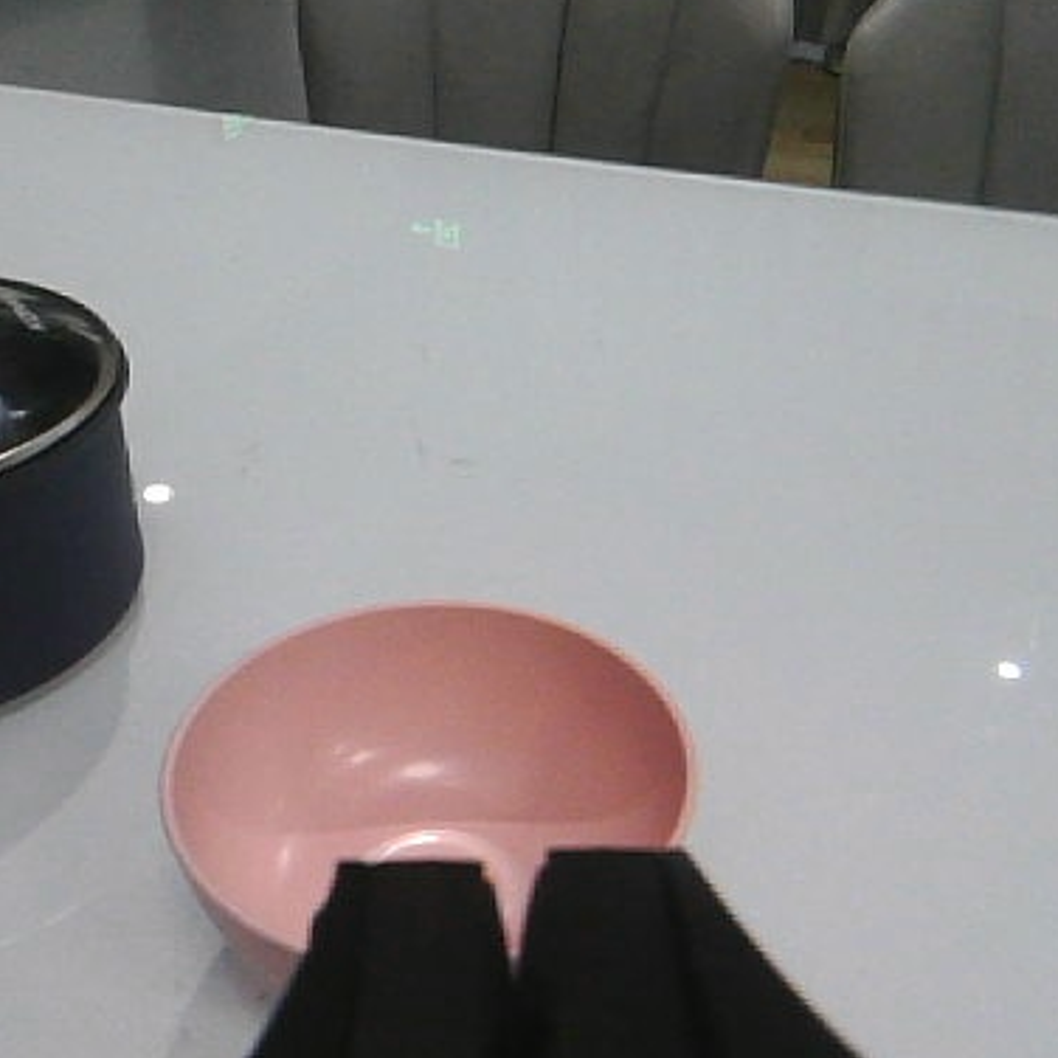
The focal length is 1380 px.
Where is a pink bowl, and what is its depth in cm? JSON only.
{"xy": [468, 733], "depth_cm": 40.9}
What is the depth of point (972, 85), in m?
1.142
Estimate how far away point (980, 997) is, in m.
0.361
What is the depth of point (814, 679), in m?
0.469
